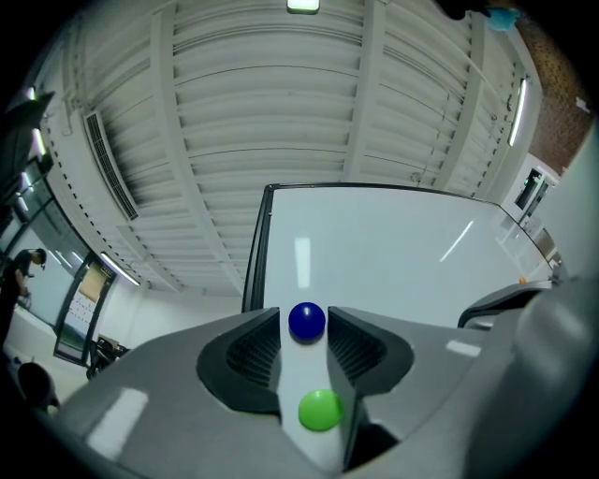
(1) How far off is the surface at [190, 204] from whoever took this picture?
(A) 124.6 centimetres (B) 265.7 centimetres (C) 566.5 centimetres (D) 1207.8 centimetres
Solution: (A) 124.6 centimetres
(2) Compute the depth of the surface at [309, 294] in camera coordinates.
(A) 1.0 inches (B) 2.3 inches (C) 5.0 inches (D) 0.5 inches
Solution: (C) 5.0 inches
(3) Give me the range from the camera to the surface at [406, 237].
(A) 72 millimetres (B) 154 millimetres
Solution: (B) 154 millimetres
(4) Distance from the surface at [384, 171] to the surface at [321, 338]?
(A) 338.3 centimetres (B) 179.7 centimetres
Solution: (B) 179.7 centimetres
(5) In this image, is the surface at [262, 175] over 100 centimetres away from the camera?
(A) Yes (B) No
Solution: (A) Yes
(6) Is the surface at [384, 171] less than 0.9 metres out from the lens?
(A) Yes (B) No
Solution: (B) No
